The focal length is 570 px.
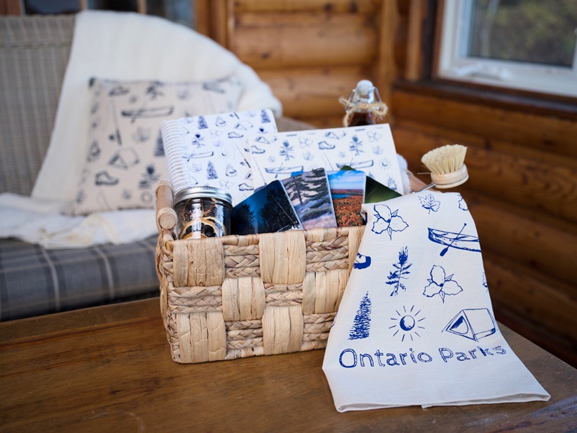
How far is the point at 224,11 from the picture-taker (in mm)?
2104

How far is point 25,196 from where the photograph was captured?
1664 millimetres

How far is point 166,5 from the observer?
6.93 feet

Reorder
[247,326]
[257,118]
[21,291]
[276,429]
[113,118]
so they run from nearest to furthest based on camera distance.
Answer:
[276,429]
[247,326]
[257,118]
[21,291]
[113,118]

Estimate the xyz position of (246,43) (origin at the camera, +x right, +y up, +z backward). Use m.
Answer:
(-0.16, 0.65, -2.15)

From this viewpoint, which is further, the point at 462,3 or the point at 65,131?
the point at 462,3

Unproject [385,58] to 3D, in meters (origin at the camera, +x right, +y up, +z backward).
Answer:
(0.41, 0.67, -2.40)

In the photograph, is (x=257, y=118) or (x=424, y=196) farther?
(x=257, y=118)

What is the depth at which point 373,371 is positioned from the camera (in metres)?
0.67

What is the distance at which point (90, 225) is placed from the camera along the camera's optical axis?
4.70 feet

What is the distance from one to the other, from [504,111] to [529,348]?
4.17ft

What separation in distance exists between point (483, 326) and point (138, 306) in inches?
20.0

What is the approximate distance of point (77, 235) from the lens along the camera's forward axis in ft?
4.61

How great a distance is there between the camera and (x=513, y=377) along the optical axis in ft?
2.17

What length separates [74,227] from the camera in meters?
1.42

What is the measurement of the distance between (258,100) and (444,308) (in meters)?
1.08

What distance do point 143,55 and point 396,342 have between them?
1.37 m

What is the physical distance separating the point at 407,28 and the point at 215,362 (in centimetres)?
195

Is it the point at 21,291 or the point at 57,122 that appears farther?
the point at 57,122

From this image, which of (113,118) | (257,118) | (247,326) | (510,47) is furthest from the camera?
(510,47)

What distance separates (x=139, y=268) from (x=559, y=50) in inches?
58.3

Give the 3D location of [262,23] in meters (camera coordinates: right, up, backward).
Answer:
(-0.10, 0.73, -2.18)

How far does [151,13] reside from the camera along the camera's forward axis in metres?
2.11
